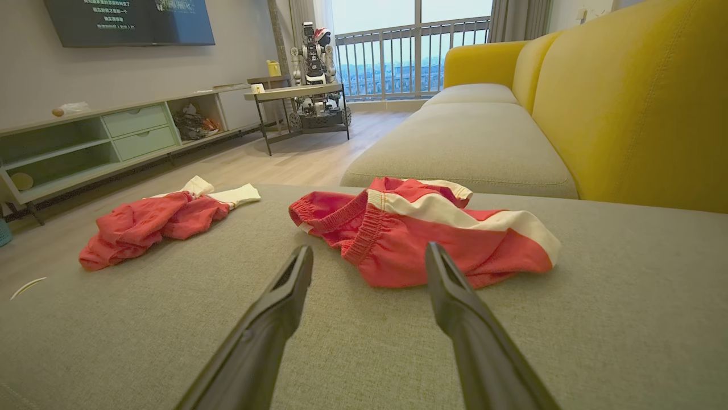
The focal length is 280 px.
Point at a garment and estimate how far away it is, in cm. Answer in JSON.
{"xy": [380, 224], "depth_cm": 25.2}
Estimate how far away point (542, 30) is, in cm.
275.8
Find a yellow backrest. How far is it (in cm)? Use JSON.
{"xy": [630, 106], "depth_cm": 45.7}
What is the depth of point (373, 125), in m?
3.03
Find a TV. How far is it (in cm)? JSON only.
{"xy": [97, 23], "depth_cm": 174.8}
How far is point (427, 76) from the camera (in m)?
3.61
